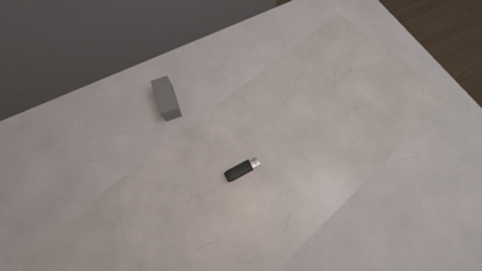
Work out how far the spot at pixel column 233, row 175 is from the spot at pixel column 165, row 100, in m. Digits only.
0.146
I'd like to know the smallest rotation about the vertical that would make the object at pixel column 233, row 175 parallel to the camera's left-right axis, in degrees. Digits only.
28
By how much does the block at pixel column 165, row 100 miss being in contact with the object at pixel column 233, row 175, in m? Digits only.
0.112
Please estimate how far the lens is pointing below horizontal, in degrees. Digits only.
70
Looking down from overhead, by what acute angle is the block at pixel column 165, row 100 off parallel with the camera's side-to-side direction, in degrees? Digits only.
69
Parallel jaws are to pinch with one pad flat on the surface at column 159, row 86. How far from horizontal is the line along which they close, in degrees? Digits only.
90
